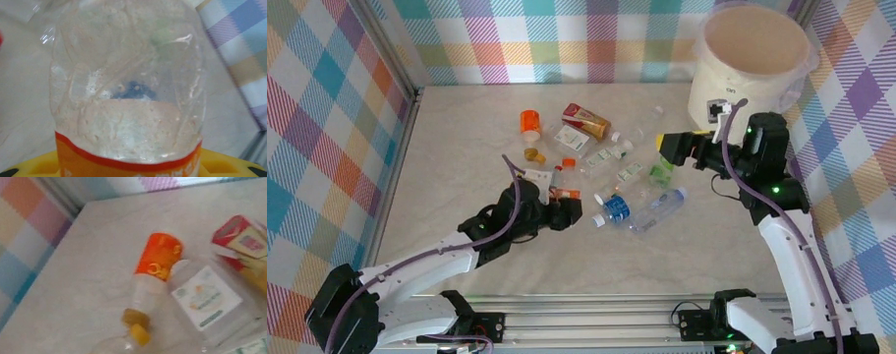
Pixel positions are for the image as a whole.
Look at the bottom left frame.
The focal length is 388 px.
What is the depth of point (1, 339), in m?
0.817
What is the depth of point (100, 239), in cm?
81.4
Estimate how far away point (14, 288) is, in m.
0.924
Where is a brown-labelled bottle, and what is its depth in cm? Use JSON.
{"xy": [266, 257], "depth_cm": 43.6}
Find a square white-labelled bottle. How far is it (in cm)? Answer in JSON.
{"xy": [205, 296], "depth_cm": 47.5}
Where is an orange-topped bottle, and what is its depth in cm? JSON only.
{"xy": [155, 261], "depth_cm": 56.9}
